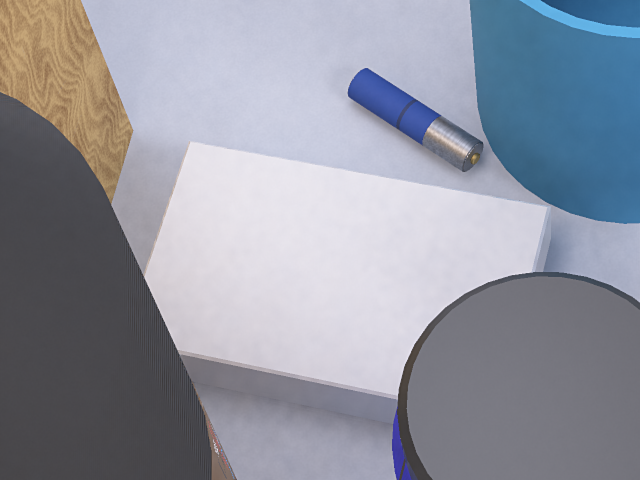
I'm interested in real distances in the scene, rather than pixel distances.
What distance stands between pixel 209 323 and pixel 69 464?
24.1 cm

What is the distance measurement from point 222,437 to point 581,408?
18.6 cm

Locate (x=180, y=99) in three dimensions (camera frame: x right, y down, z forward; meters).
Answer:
(-0.043, -0.043, 0.569)

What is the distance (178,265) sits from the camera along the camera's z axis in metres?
0.519

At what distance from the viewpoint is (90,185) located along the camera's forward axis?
284 millimetres

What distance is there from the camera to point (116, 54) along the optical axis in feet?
1.901

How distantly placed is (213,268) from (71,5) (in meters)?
0.083

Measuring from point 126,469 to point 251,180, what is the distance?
24.5 centimetres

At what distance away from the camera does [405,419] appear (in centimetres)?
35.2

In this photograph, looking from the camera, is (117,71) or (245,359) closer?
(245,359)

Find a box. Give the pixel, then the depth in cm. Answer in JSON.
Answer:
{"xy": [322, 272], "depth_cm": 51.3}

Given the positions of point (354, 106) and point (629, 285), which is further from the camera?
point (354, 106)

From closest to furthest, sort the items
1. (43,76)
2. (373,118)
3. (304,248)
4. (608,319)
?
(608,319) → (43,76) → (304,248) → (373,118)

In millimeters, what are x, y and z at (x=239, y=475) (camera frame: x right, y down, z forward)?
(-22, 65, 511)

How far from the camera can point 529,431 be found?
34.7cm

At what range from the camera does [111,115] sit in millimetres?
543

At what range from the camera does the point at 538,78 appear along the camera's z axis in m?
0.481

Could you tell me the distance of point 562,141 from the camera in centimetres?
50.2
